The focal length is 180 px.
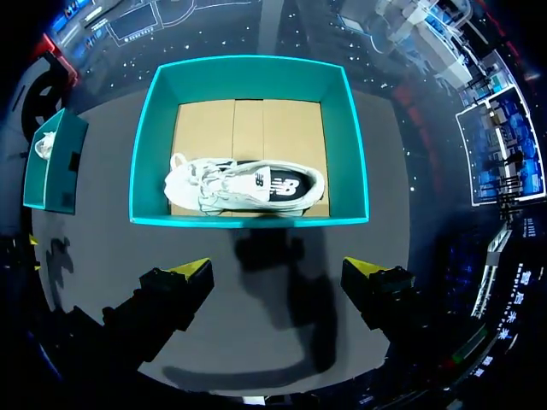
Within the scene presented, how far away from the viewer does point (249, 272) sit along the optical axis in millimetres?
357

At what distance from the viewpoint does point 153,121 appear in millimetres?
254

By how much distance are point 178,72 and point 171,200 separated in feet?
0.84

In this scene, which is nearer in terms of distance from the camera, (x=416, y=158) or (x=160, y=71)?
(x=160, y=71)

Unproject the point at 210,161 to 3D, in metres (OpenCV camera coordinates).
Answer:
(-0.120, -0.063, 0.307)

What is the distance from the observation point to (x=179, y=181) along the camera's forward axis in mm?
283

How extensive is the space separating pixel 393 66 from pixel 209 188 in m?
0.84

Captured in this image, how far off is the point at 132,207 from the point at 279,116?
0.35 meters

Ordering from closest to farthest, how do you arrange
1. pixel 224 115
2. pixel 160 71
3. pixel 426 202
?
1. pixel 160 71
2. pixel 224 115
3. pixel 426 202

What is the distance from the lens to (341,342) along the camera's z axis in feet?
1.19

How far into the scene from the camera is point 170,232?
34.1cm

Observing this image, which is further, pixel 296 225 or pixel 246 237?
pixel 246 237

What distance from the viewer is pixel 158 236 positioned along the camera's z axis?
1.101ft

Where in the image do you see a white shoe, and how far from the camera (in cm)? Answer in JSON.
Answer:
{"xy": [248, 188], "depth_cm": 26.9}

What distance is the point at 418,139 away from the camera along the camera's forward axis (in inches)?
18.50

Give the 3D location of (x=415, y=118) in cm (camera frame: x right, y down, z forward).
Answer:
(51.5, -29.2, 48.1)

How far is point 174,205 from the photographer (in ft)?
1.13

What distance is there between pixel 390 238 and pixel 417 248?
146 mm
